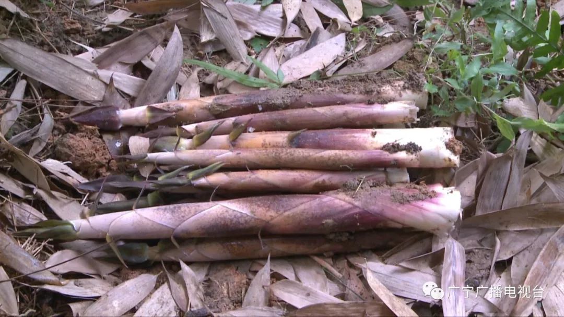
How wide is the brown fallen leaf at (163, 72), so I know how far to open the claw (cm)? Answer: approx. 2.4 cm
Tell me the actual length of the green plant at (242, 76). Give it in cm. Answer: approx. 10.3 cm
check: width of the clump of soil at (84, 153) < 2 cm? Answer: no
